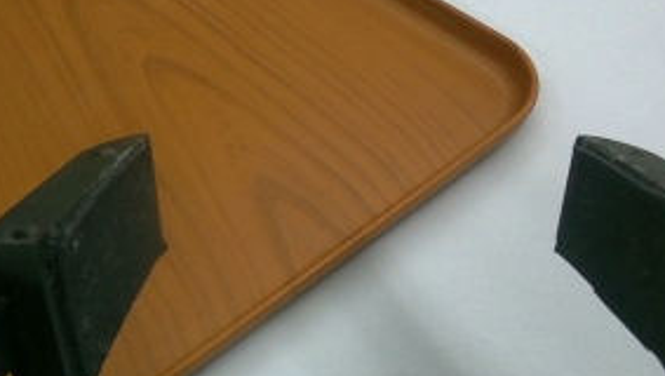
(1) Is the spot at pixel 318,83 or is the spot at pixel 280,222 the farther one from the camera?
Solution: the spot at pixel 318,83
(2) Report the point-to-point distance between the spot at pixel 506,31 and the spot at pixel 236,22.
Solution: 13.2 cm
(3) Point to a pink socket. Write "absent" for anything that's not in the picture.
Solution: absent
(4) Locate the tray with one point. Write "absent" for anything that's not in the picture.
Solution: 191,76
